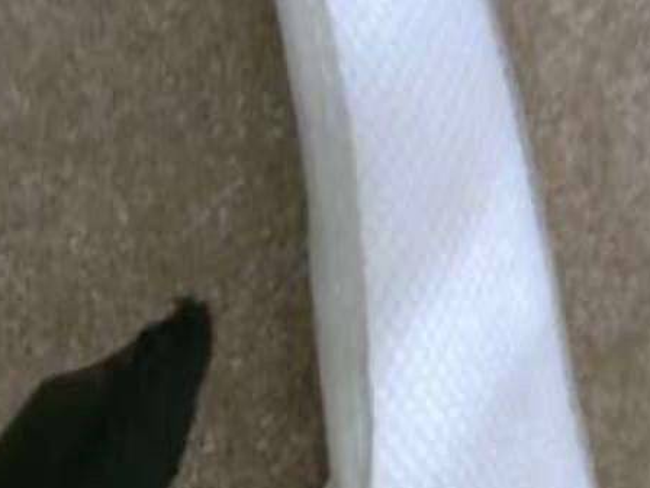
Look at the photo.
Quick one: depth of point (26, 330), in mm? Maybe 172 millimeters.
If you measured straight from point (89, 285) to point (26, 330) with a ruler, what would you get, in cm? Roughly 1.5 centimeters.
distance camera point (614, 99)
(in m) Somewhere near 0.219 meters.
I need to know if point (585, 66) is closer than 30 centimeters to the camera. Yes
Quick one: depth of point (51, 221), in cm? It's 17.5 centimeters away.
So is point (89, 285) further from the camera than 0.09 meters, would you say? Yes
